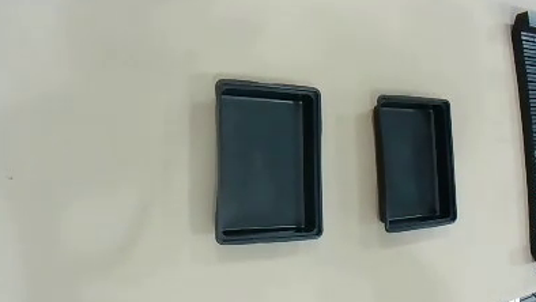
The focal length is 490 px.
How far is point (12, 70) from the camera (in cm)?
45.8
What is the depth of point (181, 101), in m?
0.555
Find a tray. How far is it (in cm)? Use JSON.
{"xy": [268, 124], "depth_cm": 60.9}
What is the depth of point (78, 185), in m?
0.497
